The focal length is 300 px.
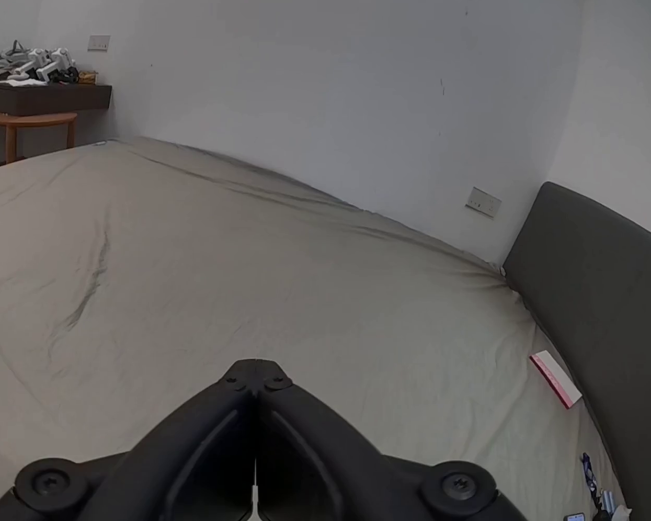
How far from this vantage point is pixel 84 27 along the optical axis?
93.7 centimetres

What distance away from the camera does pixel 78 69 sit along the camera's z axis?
910mm

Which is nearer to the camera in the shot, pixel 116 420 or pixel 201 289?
pixel 116 420

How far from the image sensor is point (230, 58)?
108.0 cm

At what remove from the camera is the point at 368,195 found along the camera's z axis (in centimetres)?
132.7

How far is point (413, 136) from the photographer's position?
119.8cm

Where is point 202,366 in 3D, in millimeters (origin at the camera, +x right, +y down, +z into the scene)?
(-166, 153, 374)

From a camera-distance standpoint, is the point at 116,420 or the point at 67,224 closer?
the point at 116,420

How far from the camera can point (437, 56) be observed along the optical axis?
103.4cm

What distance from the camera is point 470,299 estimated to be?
0.93 meters

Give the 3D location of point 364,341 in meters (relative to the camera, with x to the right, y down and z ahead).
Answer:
(0.079, 0.155, 0.564)

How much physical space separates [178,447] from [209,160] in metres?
1.32

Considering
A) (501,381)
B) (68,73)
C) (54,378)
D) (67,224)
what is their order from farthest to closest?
(68,73), (501,381), (67,224), (54,378)

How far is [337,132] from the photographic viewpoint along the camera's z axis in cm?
121.4

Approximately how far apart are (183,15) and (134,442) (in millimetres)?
1621

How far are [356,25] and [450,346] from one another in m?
1.23

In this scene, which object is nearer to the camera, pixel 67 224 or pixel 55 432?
pixel 55 432

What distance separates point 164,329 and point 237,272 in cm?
22.4

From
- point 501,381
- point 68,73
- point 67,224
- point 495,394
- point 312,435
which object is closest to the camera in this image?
point 312,435

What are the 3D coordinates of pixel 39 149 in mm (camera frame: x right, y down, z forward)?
(-1868, -729, 1223)

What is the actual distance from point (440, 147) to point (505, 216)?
48.0 cm

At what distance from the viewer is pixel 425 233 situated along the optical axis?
138.0cm

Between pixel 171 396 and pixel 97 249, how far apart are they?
1.149ft
